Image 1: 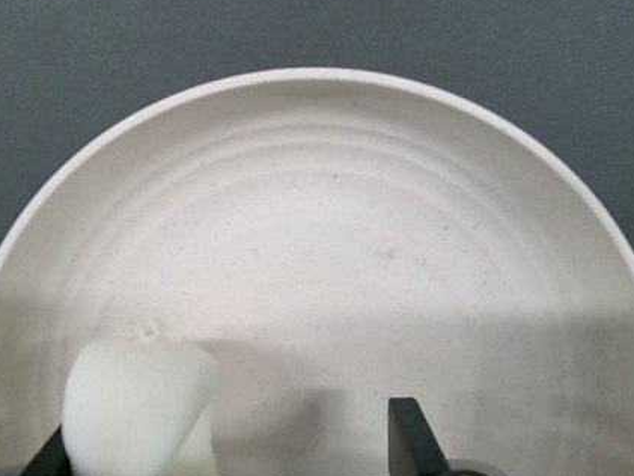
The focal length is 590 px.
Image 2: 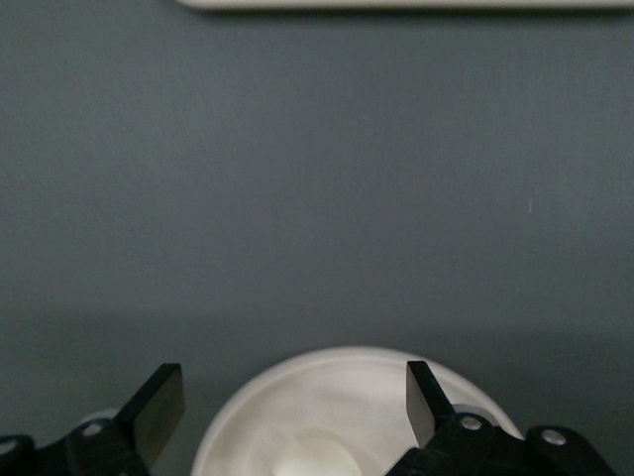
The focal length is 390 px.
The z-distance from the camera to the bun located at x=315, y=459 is 23.6cm.
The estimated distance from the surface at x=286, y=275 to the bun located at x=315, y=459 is 11.6cm.
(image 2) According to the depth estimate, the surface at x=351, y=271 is 23.2cm from the camera.
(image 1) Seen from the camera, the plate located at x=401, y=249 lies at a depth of 18.1cm.
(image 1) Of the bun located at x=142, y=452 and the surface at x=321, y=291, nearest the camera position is the bun located at x=142, y=452.
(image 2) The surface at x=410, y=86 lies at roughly 22.4cm from the camera.
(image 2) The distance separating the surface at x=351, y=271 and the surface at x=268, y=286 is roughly 5.1cm.
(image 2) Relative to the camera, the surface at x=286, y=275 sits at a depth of 23.6cm.
